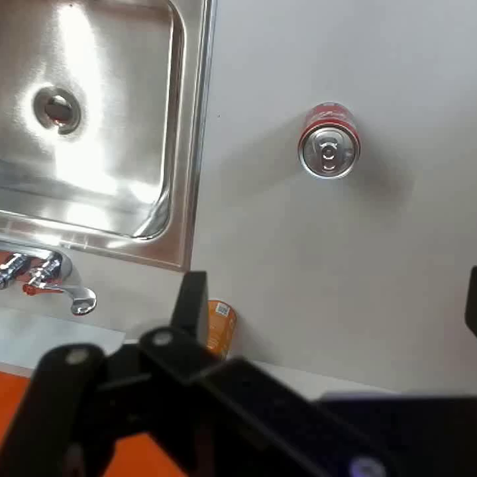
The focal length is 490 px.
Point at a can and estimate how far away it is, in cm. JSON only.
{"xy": [329, 143], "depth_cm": 44.4}
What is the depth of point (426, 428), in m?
0.088
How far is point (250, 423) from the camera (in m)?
0.082
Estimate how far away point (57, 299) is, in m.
0.697
